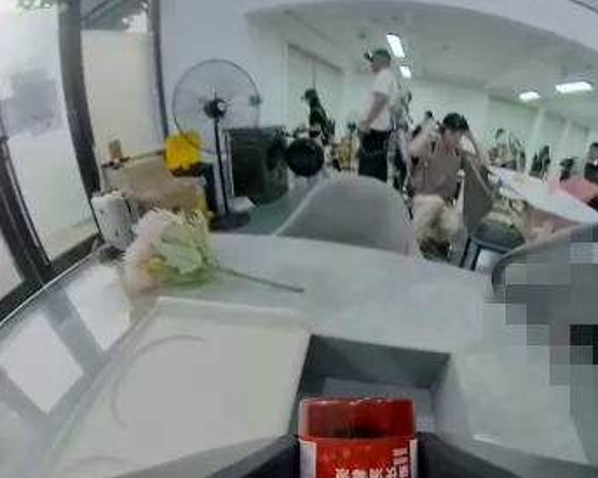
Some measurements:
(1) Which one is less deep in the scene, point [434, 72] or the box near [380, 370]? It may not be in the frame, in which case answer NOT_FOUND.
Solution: box near [380, 370]
